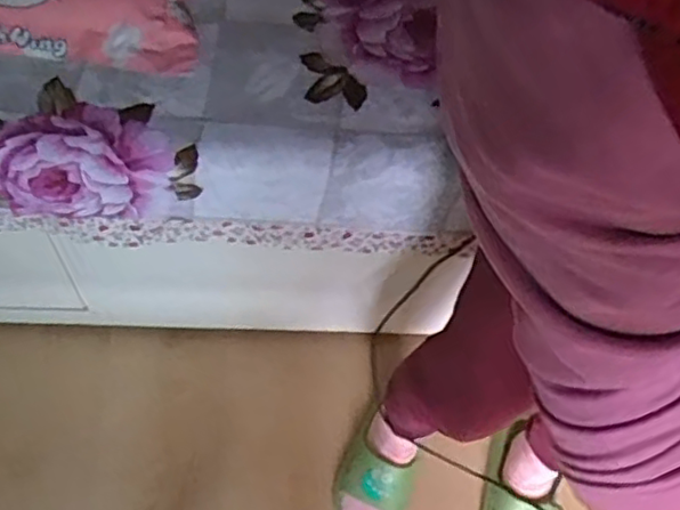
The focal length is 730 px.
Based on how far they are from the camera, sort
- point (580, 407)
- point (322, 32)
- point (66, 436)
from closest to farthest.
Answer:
point (580, 407) < point (322, 32) < point (66, 436)

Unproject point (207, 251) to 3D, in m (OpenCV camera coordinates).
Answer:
(-0.187, -0.005, 1.005)

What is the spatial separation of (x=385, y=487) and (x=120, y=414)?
1.367 feet

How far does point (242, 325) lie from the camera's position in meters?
1.220

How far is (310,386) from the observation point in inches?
46.87

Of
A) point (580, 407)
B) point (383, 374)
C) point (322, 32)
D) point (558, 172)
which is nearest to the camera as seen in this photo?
point (558, 172)

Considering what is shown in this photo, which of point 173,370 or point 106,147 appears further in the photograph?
point 173,370

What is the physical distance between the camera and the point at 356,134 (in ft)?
2.693

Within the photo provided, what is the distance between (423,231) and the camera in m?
0.900

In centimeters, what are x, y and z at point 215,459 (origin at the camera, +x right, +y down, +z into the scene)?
(-19.5, 31.8, 111.4)

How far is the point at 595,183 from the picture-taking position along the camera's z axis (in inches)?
7.24

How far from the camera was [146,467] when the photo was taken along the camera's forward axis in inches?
42.35

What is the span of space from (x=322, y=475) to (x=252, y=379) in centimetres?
18.9

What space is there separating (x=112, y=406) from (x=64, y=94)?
1.661ft

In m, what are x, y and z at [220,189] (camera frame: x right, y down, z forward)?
(-0.136, -0.073, 0.816)

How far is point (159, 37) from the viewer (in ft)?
2.816

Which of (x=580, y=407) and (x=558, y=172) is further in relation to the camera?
(x=580, y=407)

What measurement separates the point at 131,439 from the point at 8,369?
0.225 metres

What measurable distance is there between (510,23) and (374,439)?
0.970 meters

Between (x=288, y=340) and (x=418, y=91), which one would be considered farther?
(x=288, y=340)

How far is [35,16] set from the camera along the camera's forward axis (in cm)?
82.8

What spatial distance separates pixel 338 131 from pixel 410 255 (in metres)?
0.225

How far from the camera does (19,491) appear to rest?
101.9 centimetres
